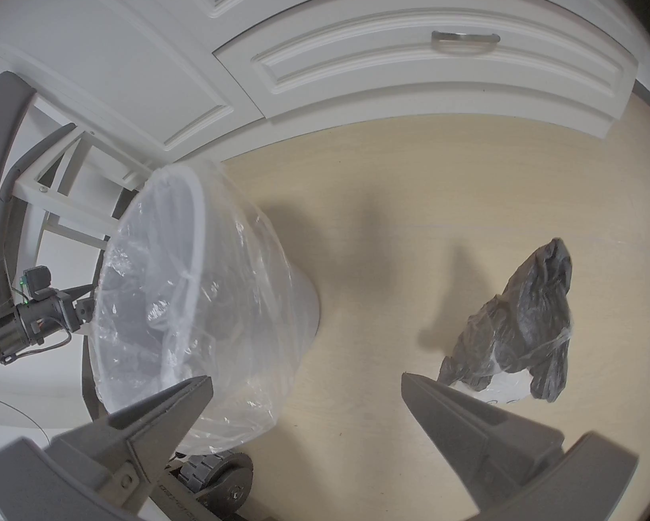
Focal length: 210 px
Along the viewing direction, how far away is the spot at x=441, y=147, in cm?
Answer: 33.1 centimetres
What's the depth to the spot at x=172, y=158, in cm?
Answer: 51.8 centimetres
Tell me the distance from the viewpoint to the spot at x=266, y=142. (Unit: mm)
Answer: 493 millimetres
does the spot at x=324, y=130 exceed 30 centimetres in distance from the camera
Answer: Yes
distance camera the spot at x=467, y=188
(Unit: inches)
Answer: 11.6 inches
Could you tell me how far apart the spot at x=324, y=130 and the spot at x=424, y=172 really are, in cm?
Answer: 25.5 centimetres
